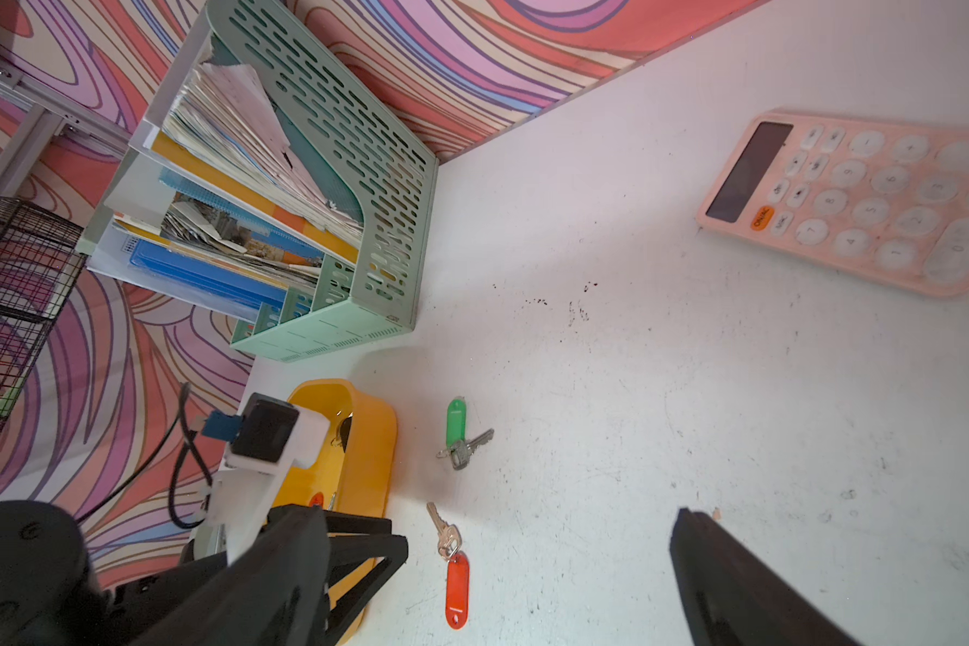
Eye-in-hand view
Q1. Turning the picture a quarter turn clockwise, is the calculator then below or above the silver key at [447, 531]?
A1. below

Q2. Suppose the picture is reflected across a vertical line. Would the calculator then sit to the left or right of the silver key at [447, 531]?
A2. left

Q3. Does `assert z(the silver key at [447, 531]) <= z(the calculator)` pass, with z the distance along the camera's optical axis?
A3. no

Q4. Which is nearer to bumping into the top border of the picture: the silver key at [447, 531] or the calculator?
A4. the calculator

